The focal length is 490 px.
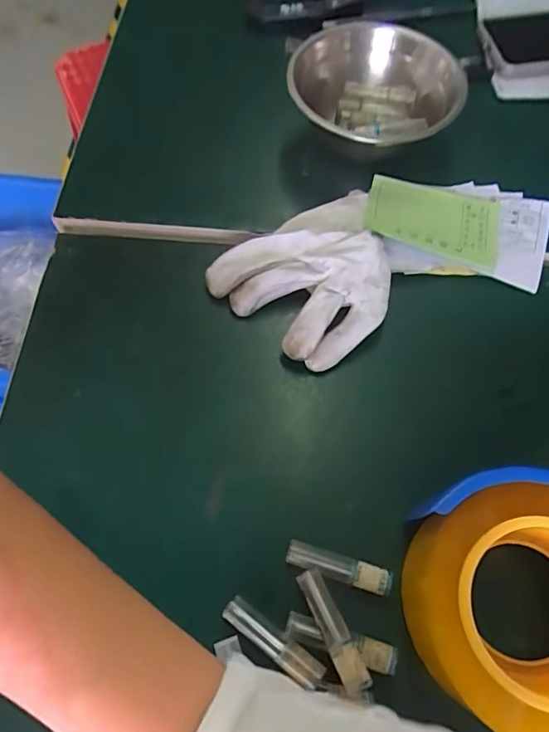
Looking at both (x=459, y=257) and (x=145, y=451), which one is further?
(x=459, y=257)

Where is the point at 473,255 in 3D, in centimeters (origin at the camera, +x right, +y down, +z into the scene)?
(14.0, -7.7, 34.3)

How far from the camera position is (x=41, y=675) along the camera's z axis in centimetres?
16.1

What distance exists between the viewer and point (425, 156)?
0.37 m

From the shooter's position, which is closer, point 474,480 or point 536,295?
point 474,480

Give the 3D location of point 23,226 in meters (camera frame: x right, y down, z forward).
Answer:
(-0.357, -0.199, 0.697)

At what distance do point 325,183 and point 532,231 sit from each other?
0.521 feet

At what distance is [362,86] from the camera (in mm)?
386

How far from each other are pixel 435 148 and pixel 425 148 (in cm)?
1.2

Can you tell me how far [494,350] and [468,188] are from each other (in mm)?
128

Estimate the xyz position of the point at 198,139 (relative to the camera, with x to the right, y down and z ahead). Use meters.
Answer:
(-0.082, -0.245, 0.532)

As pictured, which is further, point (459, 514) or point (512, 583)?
point (512, 583)

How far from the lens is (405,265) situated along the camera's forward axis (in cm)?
34.1

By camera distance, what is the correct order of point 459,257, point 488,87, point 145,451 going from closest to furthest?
point 145,451, point 459,257, point 488,87

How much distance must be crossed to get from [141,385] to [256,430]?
3.30 inches

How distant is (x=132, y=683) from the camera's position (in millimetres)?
164

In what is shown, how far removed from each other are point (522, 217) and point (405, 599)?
27.5cm

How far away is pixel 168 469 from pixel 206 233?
0.17 meters

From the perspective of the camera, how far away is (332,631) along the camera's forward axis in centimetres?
24.3

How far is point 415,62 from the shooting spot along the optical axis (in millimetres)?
364

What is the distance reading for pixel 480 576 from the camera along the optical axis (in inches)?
13.07

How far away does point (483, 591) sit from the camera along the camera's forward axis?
1.088ft

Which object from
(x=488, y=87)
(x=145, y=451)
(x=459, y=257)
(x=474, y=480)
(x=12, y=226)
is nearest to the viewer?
(x=474, y=480)
